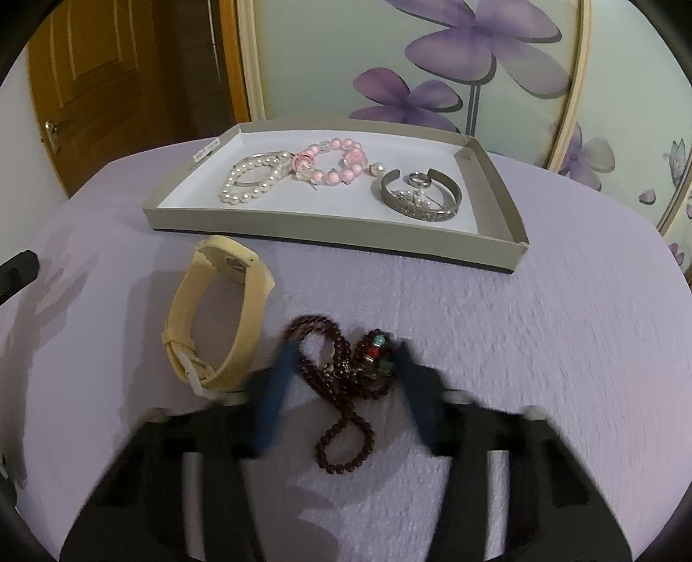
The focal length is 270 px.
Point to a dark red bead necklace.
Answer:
[346, 389]

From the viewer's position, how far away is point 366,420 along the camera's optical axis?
0.107 meters

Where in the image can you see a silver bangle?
(422,197)

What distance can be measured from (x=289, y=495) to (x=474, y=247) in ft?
0.537

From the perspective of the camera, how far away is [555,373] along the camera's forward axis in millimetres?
113

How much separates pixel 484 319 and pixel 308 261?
11.3cm

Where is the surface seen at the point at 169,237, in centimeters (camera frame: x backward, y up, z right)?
(-18.8, 3.7, -14.7)

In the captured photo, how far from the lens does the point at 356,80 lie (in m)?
0.504

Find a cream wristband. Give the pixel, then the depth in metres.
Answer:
(216, 320), 0.140 metres

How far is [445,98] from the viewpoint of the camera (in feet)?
1.627

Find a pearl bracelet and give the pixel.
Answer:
(253, 180)

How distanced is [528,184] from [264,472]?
35.2 cm

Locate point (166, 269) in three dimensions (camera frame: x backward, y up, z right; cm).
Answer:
(-16.5, 0.8, -13.1)

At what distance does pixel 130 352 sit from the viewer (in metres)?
0.123

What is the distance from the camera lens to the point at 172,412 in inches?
4.11

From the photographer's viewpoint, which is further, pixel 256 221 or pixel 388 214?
pixel 388 214

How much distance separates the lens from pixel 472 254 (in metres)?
0.152

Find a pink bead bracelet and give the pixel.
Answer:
(333,162)

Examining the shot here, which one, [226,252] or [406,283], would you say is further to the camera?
[406,283]

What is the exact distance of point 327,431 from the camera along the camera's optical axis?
4.03 inches

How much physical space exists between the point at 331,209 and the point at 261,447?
0.171m

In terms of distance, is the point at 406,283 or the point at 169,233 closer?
the point at 406,283

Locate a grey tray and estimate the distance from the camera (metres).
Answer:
(329,225), 0.158 metres
